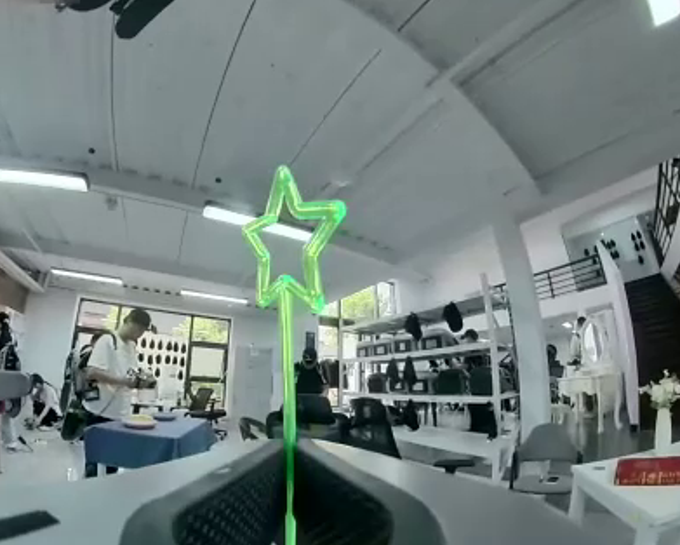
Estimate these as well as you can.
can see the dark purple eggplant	Nope.
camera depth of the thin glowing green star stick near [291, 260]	3.94 meters.
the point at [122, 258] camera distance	3.24 meters.
